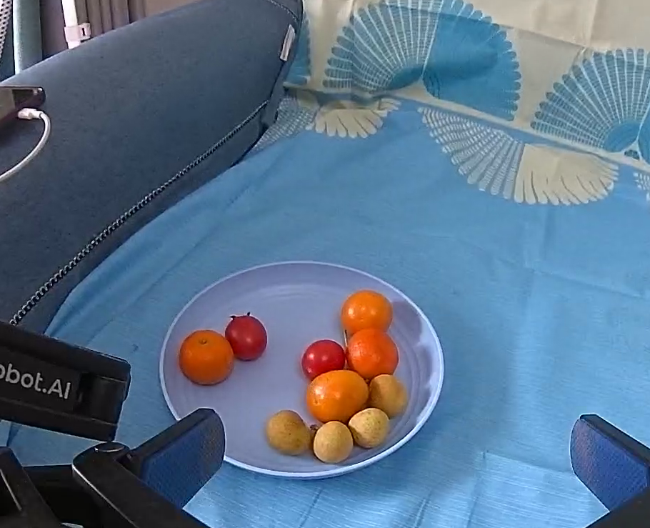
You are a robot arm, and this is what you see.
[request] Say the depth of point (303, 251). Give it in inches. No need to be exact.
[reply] about 19 inches
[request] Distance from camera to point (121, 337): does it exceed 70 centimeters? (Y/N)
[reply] N
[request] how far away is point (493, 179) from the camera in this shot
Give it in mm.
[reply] about 571 millimeters
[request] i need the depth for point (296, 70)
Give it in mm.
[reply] about 698 millimeters
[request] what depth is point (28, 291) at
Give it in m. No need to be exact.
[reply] about 0.38 meters
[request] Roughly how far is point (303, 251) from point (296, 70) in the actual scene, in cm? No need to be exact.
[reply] about 33 centimeters
